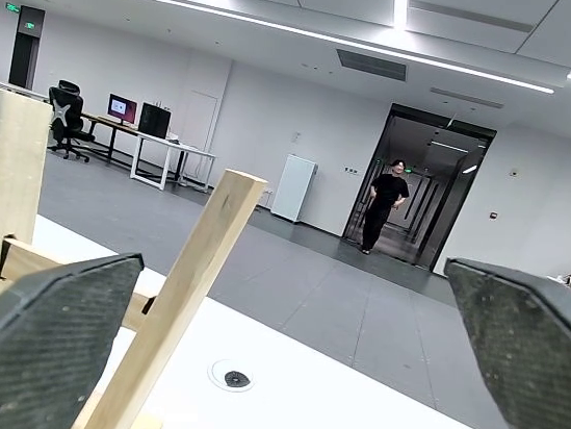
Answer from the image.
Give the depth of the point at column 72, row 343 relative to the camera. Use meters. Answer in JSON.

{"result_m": 0.064}

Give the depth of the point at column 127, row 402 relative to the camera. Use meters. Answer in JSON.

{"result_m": 0.184}

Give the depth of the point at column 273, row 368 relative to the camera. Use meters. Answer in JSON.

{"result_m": 0.388}

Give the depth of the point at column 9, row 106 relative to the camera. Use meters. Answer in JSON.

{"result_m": 0.204}

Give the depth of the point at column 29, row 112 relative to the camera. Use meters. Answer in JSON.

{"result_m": 0.217}

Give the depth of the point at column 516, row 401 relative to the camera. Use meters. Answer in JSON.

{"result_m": 0.062}

